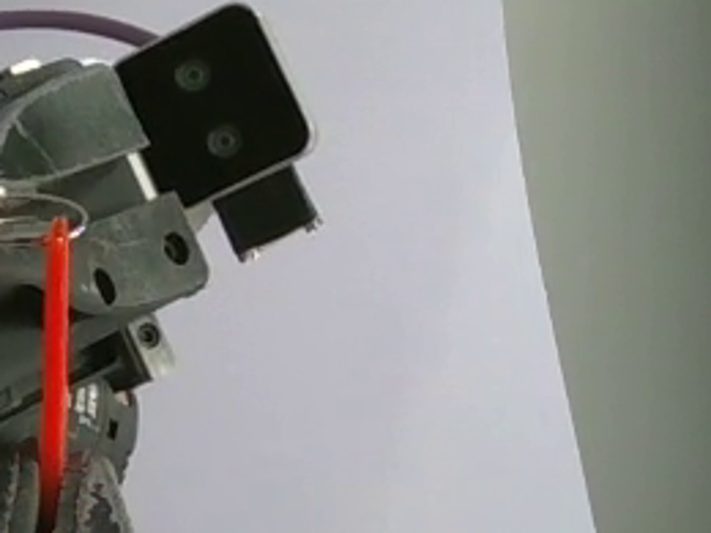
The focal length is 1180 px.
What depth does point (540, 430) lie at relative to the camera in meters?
0.87

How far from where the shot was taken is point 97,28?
2.474 feet

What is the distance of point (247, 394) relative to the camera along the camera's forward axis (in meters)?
0.81

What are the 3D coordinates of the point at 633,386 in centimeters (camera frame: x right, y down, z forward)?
(51.8, 23.4, 242.6)

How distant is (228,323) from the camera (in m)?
0.80

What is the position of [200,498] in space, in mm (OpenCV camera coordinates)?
(-108, 160, 803)

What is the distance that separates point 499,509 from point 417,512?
6.0cm

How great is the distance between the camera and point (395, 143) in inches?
32.56

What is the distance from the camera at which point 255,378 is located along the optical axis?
0.81 m

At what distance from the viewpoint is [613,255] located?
2.39 m

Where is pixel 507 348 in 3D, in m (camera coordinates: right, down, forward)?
(0.101, 0.058, 0.862)

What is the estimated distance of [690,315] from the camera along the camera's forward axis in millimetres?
2449

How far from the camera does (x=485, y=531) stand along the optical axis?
2.830ft
